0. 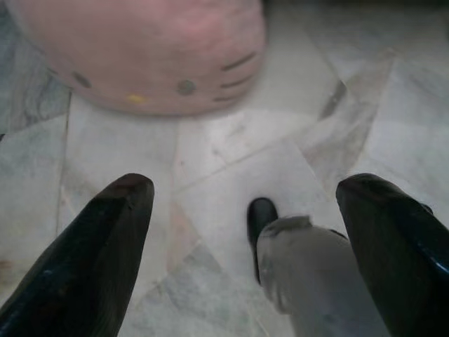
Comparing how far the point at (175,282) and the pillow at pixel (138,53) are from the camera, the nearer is the pillow at pixel (138,53).
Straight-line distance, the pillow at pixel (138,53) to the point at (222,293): 50 cm.
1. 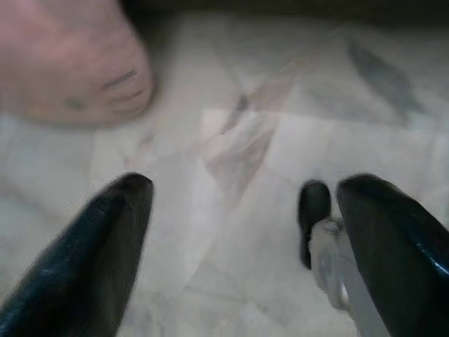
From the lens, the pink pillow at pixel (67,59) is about 45 cm away.
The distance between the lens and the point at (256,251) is 63 cm.
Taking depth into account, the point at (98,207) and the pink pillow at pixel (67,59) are 48 cm apart.
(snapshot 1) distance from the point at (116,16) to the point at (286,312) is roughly 66 cm
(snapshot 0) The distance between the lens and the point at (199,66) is 46 cm.
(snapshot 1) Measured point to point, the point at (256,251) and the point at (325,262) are 30 cm apart.
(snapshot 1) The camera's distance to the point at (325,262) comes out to 34 cm.
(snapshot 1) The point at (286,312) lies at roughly 62 cm from the camera.
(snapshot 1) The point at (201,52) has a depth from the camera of 72 cm.
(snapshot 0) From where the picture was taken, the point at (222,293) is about 62 cm away.
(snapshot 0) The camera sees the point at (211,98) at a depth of 55 cm.
